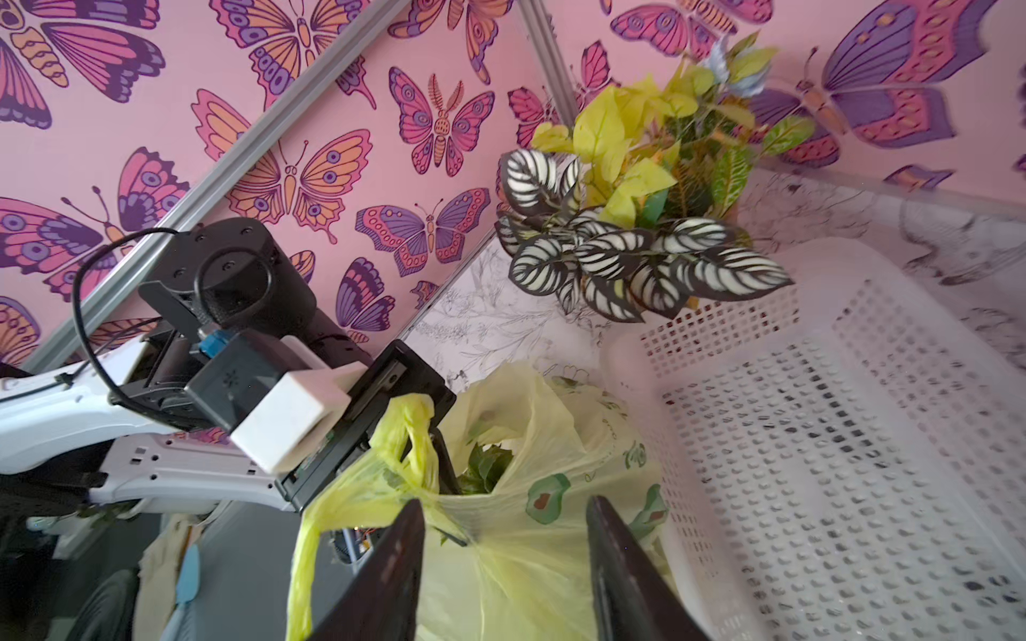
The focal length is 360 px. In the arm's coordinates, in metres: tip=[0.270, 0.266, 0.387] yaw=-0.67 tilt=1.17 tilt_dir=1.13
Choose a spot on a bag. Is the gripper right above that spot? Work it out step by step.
Bag: pixel (554, 445)
Spot straight below the gripper: (687, 584)
Gap right in the picture: about -0.023 m
Gap up in the picture: about 0.051 m
Picture right, in the arm's axes = (cos(yaw), sin(yaw)) = (cos(-0.67), sin(-0.67)) = (0.784, -0.621)
Picture up, in the arm's axes = (-sin(yaw), cos(yaw)) = (0.621, 0.784)
Move = gap right * picture right + gap up * picture up = -0.023 * (0.784, -0.621) + 0.051 * (0.621, 0.784) = (0.014, 0.054) m
Goal = tip + move = (0.270, 0.266) + (0.014, 0.054) = (0.284, 0.320) m
Length of the move = sqrt(0.014^2 + 0.054^2) = 0.056 m
Lined up (within 0.02 m)? 0.056 >= 0.02, so no
